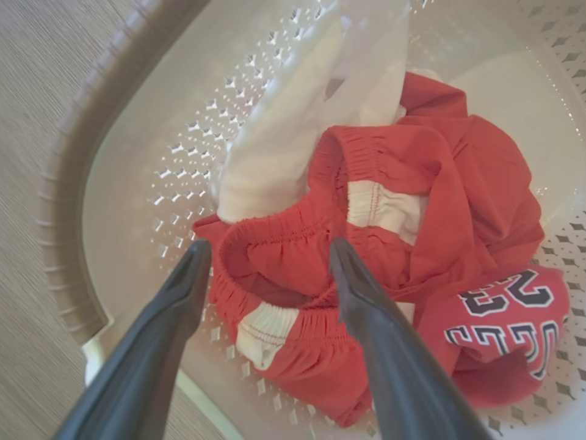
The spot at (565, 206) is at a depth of 0.215m.
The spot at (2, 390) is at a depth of 0.311m.
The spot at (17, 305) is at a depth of 0.285m.
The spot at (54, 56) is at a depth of 0.231m.
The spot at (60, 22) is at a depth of 0.225m.
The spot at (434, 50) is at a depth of 0.198m.
